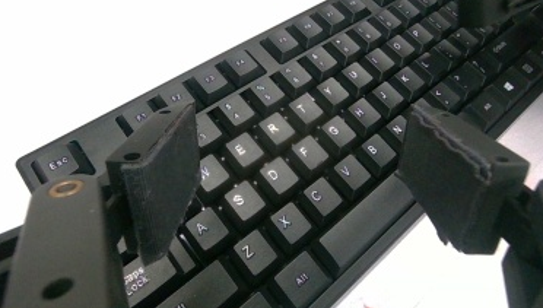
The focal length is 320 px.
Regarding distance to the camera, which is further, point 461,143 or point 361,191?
point 361,191

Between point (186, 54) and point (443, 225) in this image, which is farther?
point (186, 54)

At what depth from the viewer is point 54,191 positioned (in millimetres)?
72

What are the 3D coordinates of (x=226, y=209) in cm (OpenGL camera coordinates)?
(-1.9, -2.3, -13.3)

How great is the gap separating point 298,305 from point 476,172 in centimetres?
8.1

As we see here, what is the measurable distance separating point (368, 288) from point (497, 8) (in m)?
0.153

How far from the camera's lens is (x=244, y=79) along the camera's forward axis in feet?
0.532

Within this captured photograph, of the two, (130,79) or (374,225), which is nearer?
(374,225)

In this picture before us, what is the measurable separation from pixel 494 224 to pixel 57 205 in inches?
3.83

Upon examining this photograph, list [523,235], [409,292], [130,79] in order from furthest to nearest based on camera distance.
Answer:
[130,79]
[409,292]
[523,235]

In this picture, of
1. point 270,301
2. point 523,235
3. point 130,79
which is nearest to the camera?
point 523,235

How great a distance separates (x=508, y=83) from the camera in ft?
0.594

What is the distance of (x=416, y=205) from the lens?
0.147 meters

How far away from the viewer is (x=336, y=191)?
0.467 ft

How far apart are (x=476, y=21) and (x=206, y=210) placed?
167 millimetres

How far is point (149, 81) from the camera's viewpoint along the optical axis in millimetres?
178

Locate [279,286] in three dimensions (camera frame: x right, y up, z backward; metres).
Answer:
(0.003, -0.051, -0.122)

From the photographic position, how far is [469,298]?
5.66 inches

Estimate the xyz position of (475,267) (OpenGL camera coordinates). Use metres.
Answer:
(0.099, -0.055, -0.151)

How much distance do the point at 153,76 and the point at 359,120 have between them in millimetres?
116

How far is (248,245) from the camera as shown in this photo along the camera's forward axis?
0.126 m

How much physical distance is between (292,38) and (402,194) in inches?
3.97

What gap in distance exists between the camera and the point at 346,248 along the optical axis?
5.17 inches
